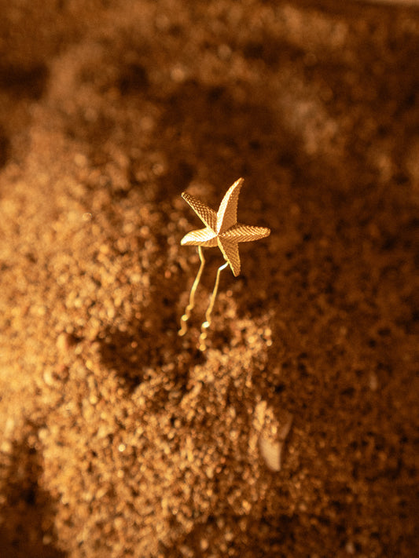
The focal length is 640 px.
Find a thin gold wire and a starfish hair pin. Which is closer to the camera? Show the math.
Thin gold wire: pixel (192, 296), depth ≈ 25.2 cm
Starfish hair pin: pixel (221, 238), depth ≈ 22.1 cm
Depths: 22.1 < 25.2
Closer: starfish hair pin
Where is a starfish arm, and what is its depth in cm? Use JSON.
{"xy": [229, 207], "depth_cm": 21.9}
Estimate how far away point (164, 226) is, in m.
0.274
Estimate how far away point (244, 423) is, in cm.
24.3
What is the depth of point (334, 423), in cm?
25.3
